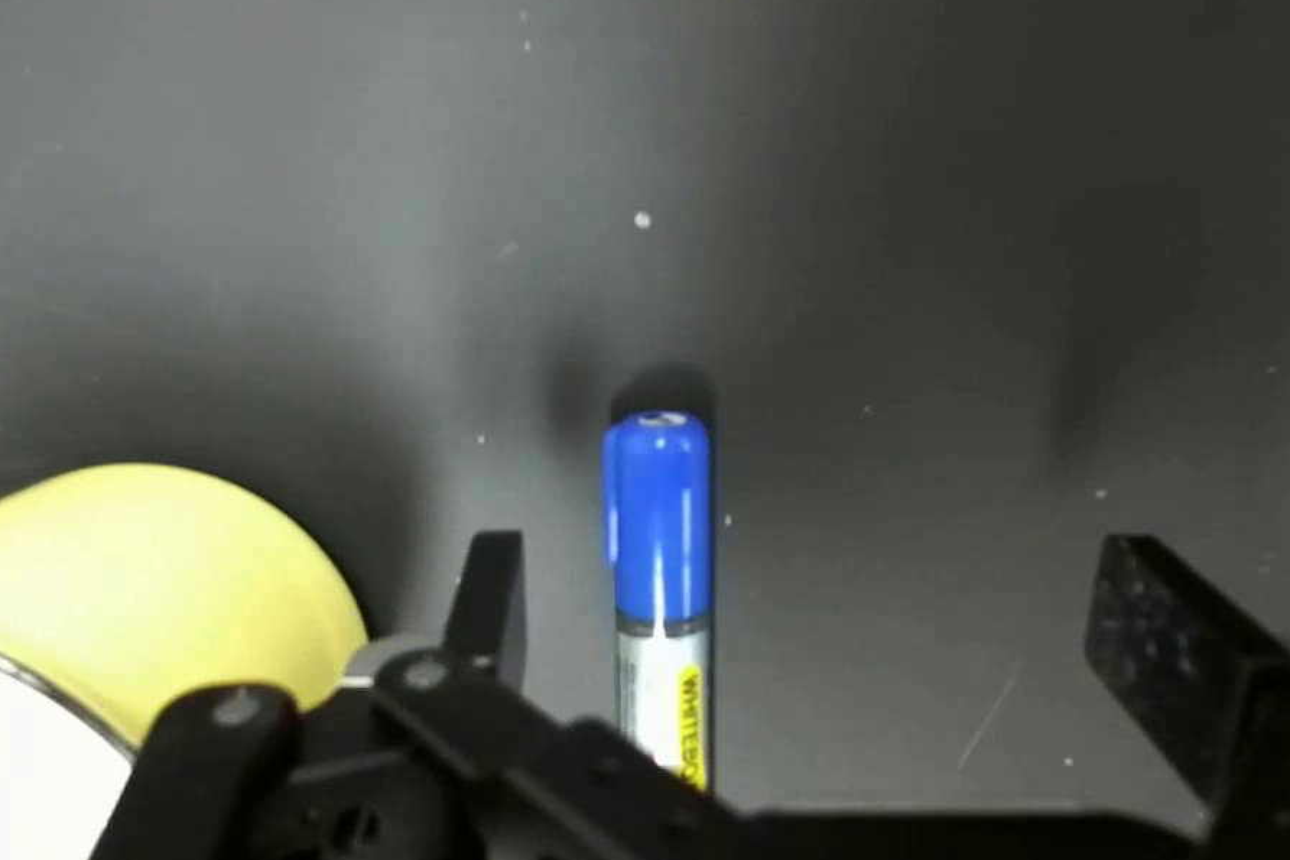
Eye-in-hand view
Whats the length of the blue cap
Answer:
around 0.039 m
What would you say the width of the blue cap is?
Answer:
0.019 m
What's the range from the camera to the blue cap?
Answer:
The depth is 0.187 m.
